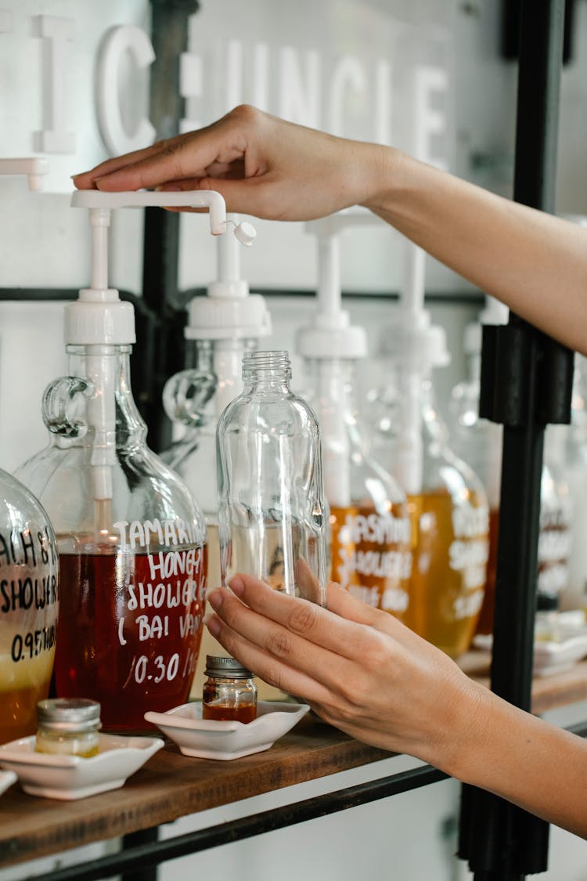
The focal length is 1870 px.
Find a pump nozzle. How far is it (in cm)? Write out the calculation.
Position in the image: (164, 202)
Edge pixels: (75, 191), (253, 226)
Size in pixels = √((253 - 75)² + (226 - 191)²) = 181 px
Real size ≈ 13.7 cm
Depth = focal length × real size / size in pixels = 1870 × 13.7 / 181 = 141.5 cm
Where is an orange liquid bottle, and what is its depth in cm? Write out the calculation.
Position in the image: (435, 505)
Edge pixels: (397, 333), (461, 653)
Size in pixels = √((461 - 397)² + (653 - 333)²) = 326 px
Real size ≈ 31.6 cm
Depth = focal length × real size / size in pixels = 1870 × 31.6 / 326 = 181.3 cm
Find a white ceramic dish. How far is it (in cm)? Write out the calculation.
Position in the image: (227, 732)
Edge pixels: (149, 721), (304, 714)
Size in pixels = √((304 - 149)² + (721 - 714)²) = 155 px
Real size ≈ 11.3 cm
Depth = focal length × real size / size in pixels = 1870 × 11.3 / 155 = 136.3 cm
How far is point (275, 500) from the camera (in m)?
1.44
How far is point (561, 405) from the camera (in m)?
1.61
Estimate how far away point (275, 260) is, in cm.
201.7
